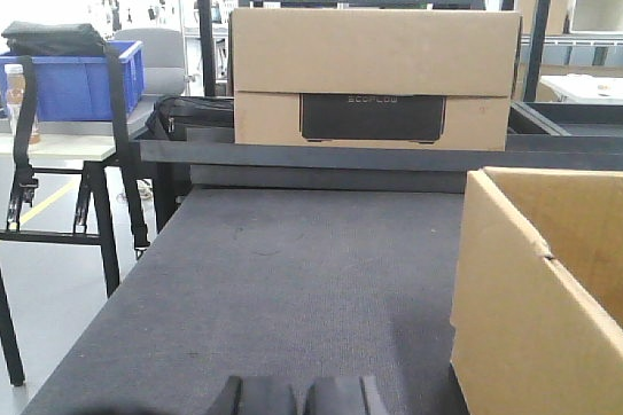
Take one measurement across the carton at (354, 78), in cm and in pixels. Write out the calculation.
Real span ~ 45.7 cm
Endpoints: (234, 76), (513, 81)
Span in the image = sqrt((513 - 234)**2 + (81 - 76)**2) = 279 px
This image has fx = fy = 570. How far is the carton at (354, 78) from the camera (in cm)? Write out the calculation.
Distance from the camera = focal length * real span / span in the image = 570 * 45.7 / 279 = 93.4 cm
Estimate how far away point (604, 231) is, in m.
0.493
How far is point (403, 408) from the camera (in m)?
0.486
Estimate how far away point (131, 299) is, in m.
0.660
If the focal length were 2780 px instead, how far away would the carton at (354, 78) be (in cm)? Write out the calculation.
Distance from the camera = focal length * real span / span in the image = 2780 * 45.7 / 279 = 455.4 cm
